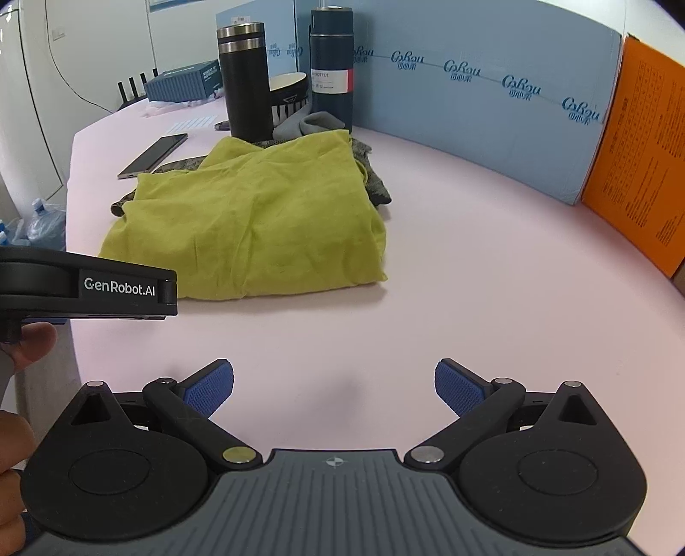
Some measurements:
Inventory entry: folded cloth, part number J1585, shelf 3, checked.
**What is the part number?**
The part number is J1585.

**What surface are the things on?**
They are on a pale pinkish-white tabletop.

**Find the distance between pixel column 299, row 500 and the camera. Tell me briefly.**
Pixel column 299, row 500 sits about 46 millimeters away.

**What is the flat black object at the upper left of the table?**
It is a smartphone.

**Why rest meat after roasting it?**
Resting helps the meat keep its juices when it is cut.

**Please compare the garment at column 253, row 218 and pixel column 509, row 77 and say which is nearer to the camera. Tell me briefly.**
It looks like the garment at column 253, row 218 is nearer.

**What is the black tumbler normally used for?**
Holding drinks

